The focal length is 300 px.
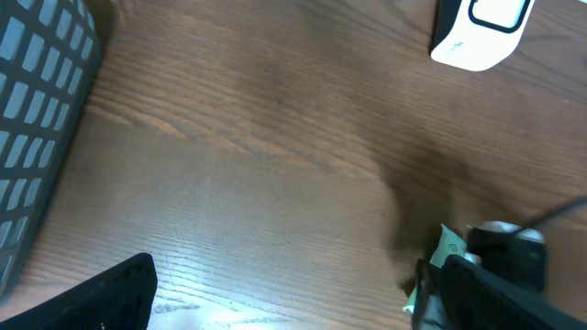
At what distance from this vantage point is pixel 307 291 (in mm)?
359

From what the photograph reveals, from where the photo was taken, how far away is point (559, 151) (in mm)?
433

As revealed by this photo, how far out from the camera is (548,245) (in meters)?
0.422

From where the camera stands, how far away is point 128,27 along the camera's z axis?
0.341 meters

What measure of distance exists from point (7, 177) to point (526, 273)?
1.331 ft

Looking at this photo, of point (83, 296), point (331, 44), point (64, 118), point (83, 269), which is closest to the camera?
point (83, 296)

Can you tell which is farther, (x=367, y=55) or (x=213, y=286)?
(x=367, y=55)

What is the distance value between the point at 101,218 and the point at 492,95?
1.724 feet

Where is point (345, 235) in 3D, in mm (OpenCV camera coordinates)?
(62, 86, 371)

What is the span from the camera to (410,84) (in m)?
0.398

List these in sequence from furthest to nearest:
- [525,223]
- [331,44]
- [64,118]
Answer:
[525,223] > [331,44] > [64,118]

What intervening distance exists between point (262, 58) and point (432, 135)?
9.62 inches

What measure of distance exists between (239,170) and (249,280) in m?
0.130

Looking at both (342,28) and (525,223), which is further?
(525,223)

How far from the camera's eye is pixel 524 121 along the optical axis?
0.425 meters

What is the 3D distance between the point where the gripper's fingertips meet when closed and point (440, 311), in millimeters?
217

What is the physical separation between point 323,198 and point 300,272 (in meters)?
0.094

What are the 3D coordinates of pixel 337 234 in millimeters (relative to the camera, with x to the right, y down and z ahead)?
(52, 85, 370)

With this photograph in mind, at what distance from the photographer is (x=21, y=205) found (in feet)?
0.853

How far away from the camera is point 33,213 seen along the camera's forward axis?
289mm

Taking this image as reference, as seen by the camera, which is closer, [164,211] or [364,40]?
[164,211]

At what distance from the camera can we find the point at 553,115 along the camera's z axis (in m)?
0.435

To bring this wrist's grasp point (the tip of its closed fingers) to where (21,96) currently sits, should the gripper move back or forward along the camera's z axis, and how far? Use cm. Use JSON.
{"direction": "forward", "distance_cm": 11.7}

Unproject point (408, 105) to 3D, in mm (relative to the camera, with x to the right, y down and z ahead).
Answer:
(151, -80, 395)

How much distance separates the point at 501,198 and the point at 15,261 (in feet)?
1.896

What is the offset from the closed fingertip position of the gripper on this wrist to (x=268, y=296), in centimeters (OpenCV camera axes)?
(-3.1, 12.1, 25.6)

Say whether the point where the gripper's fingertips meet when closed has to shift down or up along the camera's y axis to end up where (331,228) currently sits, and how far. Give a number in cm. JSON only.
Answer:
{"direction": "down", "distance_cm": 4.4}
